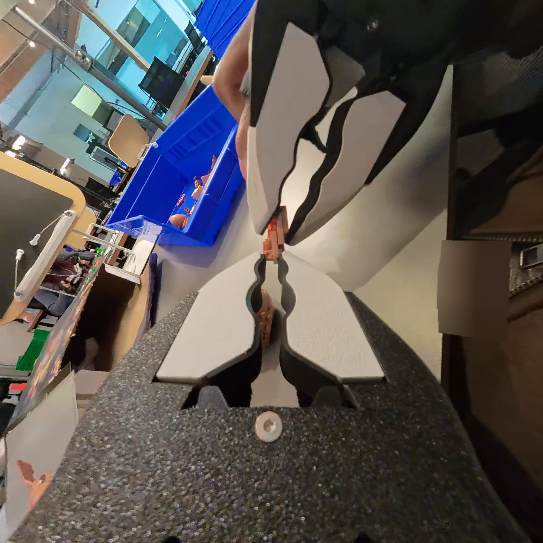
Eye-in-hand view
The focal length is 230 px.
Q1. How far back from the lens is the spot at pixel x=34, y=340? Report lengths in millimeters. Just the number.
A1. 1547

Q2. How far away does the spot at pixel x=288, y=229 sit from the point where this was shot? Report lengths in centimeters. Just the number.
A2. 13.9

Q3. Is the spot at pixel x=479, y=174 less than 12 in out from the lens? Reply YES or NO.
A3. YES

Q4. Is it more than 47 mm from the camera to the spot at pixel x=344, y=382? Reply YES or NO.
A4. YES

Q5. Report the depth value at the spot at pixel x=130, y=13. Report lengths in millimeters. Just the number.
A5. 4710

